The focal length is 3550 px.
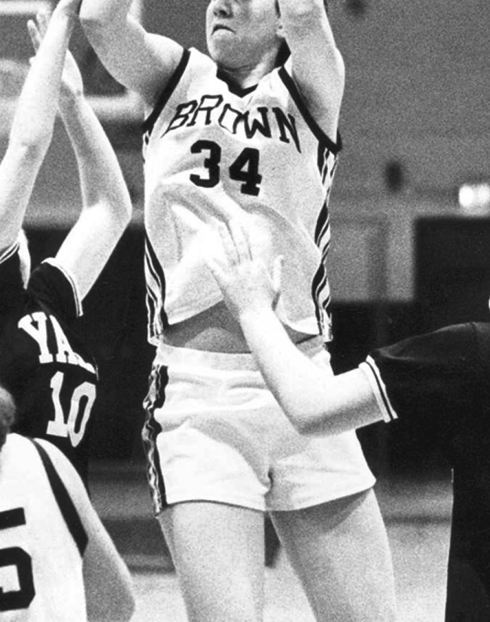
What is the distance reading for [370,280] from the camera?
86.7 feet

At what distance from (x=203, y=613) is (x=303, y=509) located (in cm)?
45

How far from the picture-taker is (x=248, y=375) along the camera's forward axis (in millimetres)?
7421

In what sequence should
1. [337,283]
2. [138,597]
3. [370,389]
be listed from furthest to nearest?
[337,283]
[138,597]
[370,389]

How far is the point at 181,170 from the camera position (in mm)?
7387

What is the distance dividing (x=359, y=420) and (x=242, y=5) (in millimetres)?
2046

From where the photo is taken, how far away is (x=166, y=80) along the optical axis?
750 cm

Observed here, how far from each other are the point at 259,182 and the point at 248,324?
1593 mm

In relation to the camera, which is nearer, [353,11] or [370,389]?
[370,389]

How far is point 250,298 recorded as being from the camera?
19.2 ft

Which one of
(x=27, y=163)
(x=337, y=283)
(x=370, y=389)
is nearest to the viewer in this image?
(x=370, y=389)

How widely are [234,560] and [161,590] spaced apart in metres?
12.6

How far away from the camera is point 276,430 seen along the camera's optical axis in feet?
24.0

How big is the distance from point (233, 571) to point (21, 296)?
75 cm

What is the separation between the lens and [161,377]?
24.9ft

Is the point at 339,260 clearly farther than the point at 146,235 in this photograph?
Yes

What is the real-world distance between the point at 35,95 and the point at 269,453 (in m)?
0.90

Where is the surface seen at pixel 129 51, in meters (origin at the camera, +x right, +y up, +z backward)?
(-0.24, 0.53, -7.30)

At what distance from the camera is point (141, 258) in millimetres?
23838

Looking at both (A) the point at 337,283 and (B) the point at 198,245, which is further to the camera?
(A) the point at 337,283

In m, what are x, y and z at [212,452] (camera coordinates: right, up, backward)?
(-0.07, -0.29, -7.24)

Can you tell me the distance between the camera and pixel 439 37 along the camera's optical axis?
27429 mm

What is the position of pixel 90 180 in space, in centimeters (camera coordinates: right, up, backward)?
(-34, 29, -779)
